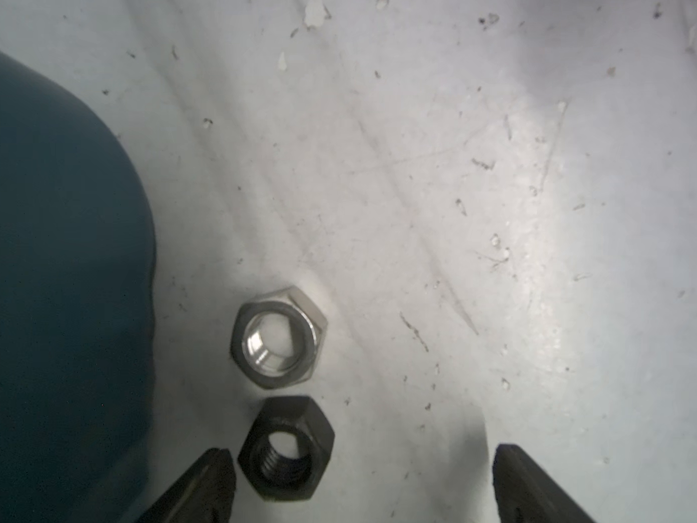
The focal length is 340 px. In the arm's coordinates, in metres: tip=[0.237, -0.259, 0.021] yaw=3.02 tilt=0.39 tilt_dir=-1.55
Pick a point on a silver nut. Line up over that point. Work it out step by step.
Silver nut: pixel (279, 337)
Going straight down, the gripper lands at: (350, 442)
Gap right in the picture ~ -0.020 m
Gap up in the picture ~ 0.032 m
Picture right, in the arm's axes = (cos(yaw), sin(yaw)) = (cos(3.02), sin(3.02)) = (-0.993, 0.121)
Picture up, in the arm's axes = (-sin(yaw), cos(yaw)) = (-0.121, -0.993)
Move = gap right * picture right + gap up * picture up = -0.020 * (-0.993, 0.121) + 0.032 * (-0.121, -0.993) = (0.016, -0.034) m
New position = tip + move = (0.237, -0.259) + (0.016, -0.034) = (0.253, -0.293) m
Length of the move = sqrt(0.016**2 + (-0.034)**2) = 0.038 m
Lined up to begin with (within 0.02 m)? 0.038 >= 0.02, so no
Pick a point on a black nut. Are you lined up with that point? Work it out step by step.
Black nut: pixel (286, 448)
Going straight down, the gripper lands at: (350, 442)
Gap right in the picture ~ -0.020 m
Gap up in the picture ~ -0.001 m
Picture right, in the arm's axes = (cos(yaw), sin(yaw)) = (cos(3.02), sin(3.02)) = (-0.993, 0.121)
Picture up, in the arm's axes = (-sin(yaw), cos(yaw)) = (-0.121, -0.993)
Move = gap right * picture right + gap up * picture up = -0.020 * (-0.993, 0.121) + (-0.001) * (-0.121, -0.993) = (0.020, -0.001) m
New position = tip + move = (0.237, -0.259) + (0.020, -0.001) = (0.257, -0.260) m
Length of the move = sqrt(0.020**2 + (-0.001)**2) = 0.02002 m
Lined up (within 0.02 m)? 0.02002 >= 0.02, so no
